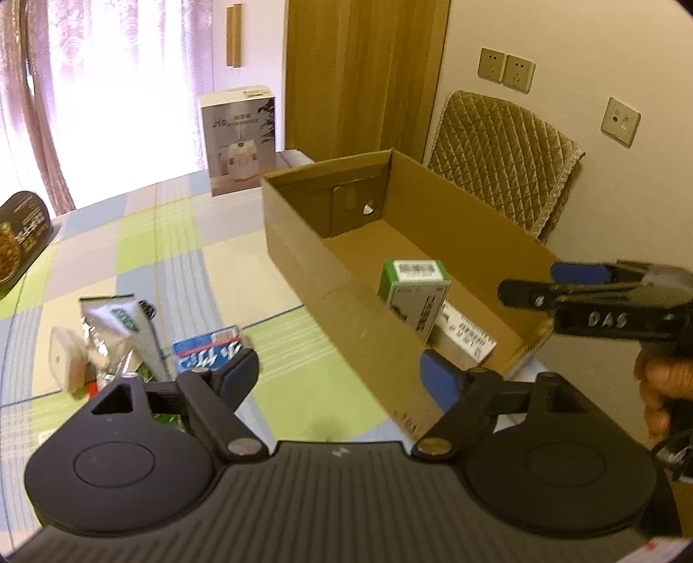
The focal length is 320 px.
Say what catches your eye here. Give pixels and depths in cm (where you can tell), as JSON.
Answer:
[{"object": "blue packet", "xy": [208, 353], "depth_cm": 29.9}, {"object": "dark round-topped package", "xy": [21, 238]}, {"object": "quilted chair", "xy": [502, 156], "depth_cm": 70.0}, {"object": "green-and-white carton", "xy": [413, 295], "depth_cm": 27.5}, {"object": "silver-green pouch", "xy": [116, 320], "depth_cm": 29.0}, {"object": "long white packet", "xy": [466, 335], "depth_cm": 33.9}]

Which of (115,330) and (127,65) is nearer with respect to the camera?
(115,330)

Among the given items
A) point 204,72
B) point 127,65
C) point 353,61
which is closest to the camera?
point 353,61

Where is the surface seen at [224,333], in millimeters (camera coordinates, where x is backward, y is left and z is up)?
(-320, 121, -60)

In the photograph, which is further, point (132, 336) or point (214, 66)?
point (214, 66)

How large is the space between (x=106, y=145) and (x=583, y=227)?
68.31 inches

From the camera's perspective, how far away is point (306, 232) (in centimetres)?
29.9

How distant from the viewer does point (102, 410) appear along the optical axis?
67 millimetres

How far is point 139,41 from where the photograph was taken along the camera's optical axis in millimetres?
866

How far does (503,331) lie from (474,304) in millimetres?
56

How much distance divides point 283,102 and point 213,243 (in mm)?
399

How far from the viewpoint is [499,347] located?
364mm

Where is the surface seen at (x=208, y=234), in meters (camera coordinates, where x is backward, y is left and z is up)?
(-0.487, 0.212, 0.067)

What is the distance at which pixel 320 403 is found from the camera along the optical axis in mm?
303

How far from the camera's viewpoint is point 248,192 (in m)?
0.58

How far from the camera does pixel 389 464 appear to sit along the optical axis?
0.06 meters

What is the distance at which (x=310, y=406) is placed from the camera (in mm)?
300

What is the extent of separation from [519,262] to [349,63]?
2.046ft
